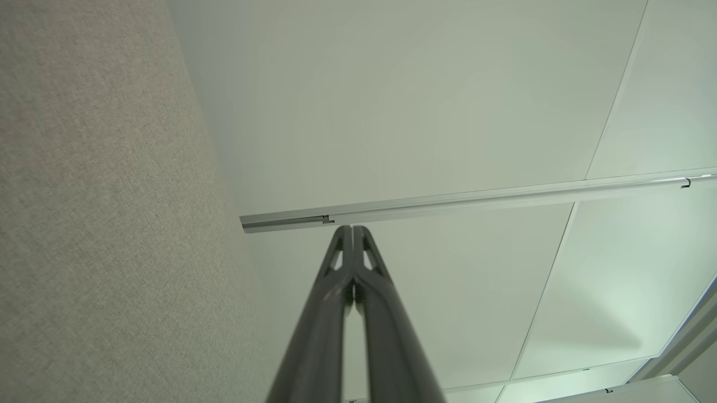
Q1. What is the depth value of the spot at pixel (297,89)?
A1. The camera is 46.4 cm from the spot at pixel (297,89).

Q2. distance camera the spot at pixel (85,228)
A2. 14.7 cm or so.

Q3. Under 46 cm from the camera, the spot at pixel (139,137)?
A3. Yes

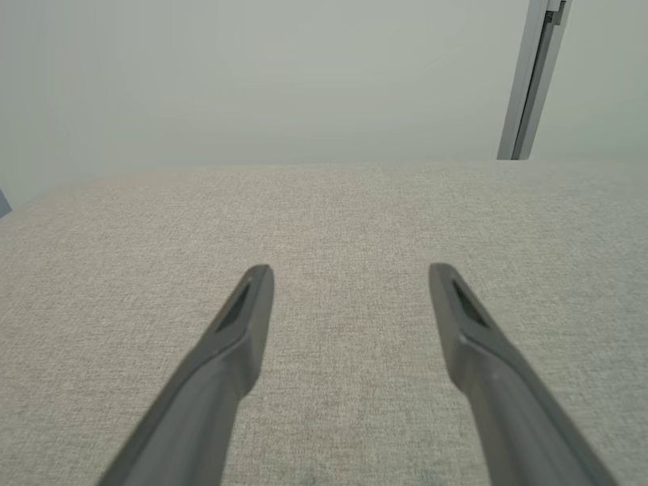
Q4. What is the depth value of the spot at pixel (306,391)?
A4. The camera is 19.4 cm from the spot at pixel (306,391).

Q5. distance camera the spot at pixel (138,294)
A5. 26.1 cm or so.

Q6. Under 50 cm from the camera, the spot at pixel (624,211)?
A6. Yes

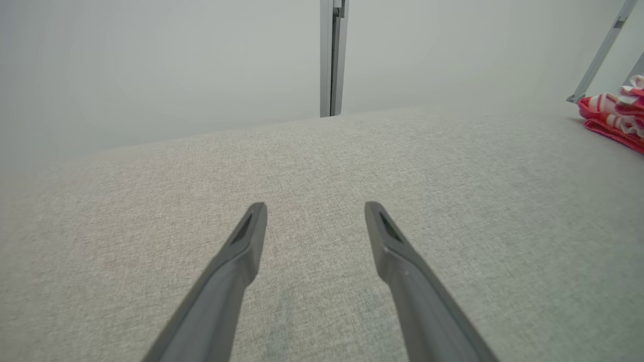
Q7. What is the depth value of the spot at pixel (348,110)?
A7. The camera is 67.7 cm from the spot at pixel (348,110).

Q8. distance camera the spot at pixel (388,347)
A8. 12.1 cm or so.

Q9. Under 42 cm from the camera, the spot at pixel (564,237)?
A9. Yes

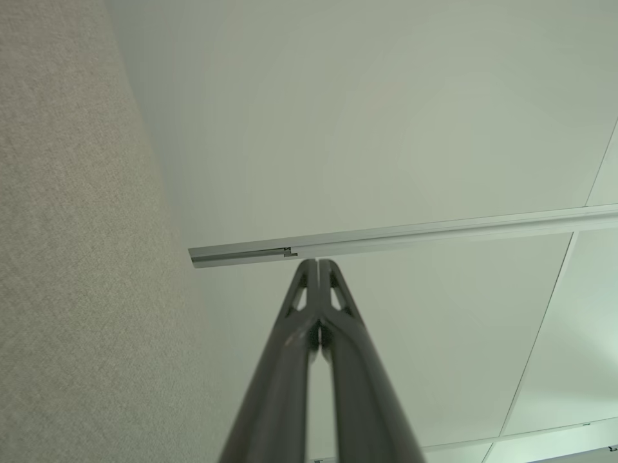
Q10. What is the depth value of the spot at pixel (317,142)?
A10. The camera is 51.2 cm from the spot at pixel (317,142).

Q11. distance camera the spot at pixel (72,433)
A11. 17.6 cm or so.

Q12. Under 9 cm from the camera, the spot at pixel (74,372)?
A12. No

